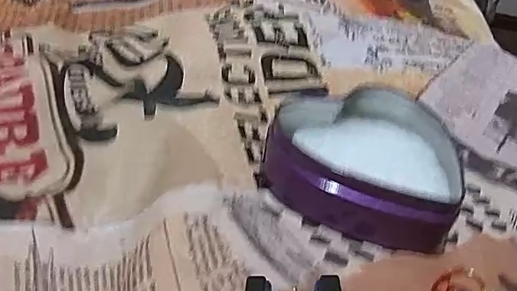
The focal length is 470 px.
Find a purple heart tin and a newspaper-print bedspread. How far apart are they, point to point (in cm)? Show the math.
Purple heart tin: pixel (355, 207), depth ≈ 20.6 cm
Newspaper-print bedspread: pixel (15, 214), depth ≈ 19.6 cm
Difference across the image ≈ 16.0 cm
Depth difference = 20.6 - 19.6 = 1.0 cm
Total distance = sqrt(difference across the image^2 + depth difference^2) = sqrt(16.0^2 + 1.0^2) = 16.0 cm
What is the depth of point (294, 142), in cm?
21.1
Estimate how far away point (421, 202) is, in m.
0.199
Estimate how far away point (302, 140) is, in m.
0.226
